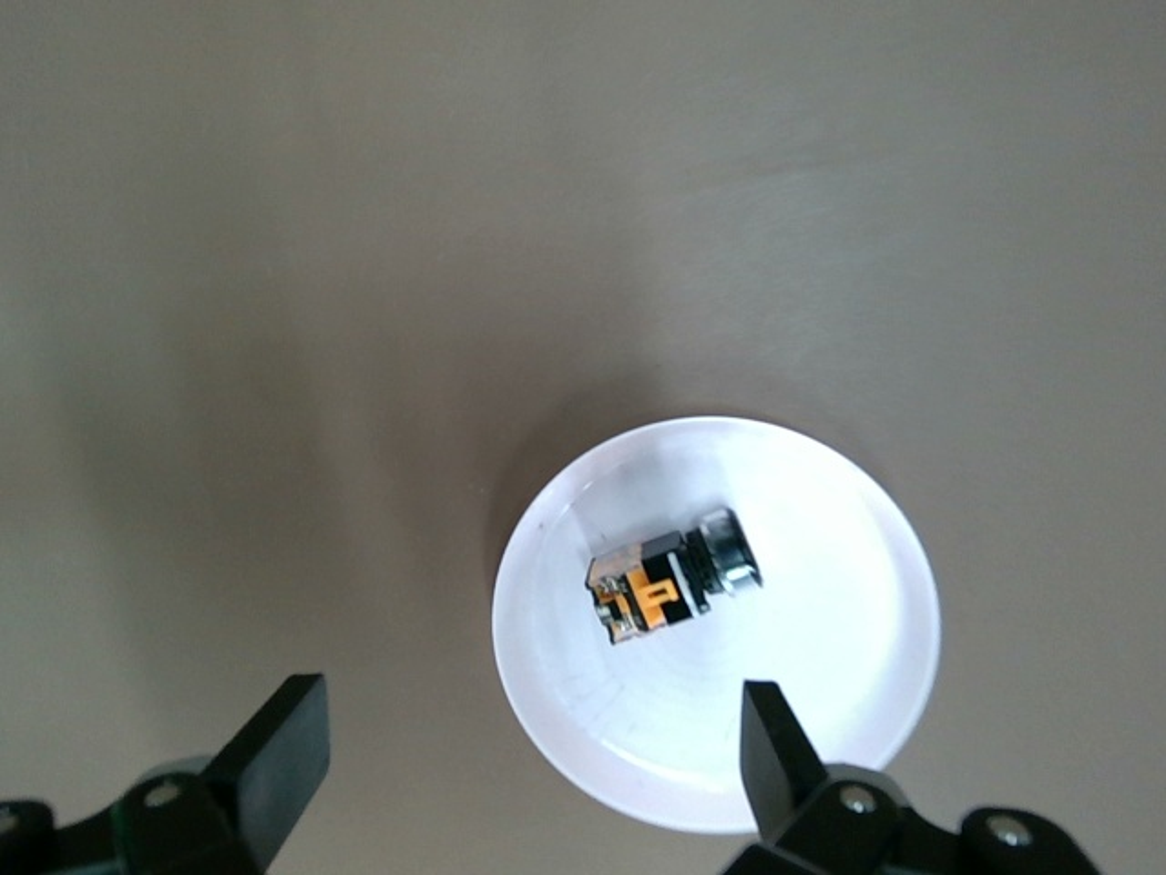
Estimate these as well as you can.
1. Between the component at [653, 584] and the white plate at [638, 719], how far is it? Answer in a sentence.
The white plate at [638, 719] and the component at [653, 584] sit about 0.083 m from each other.
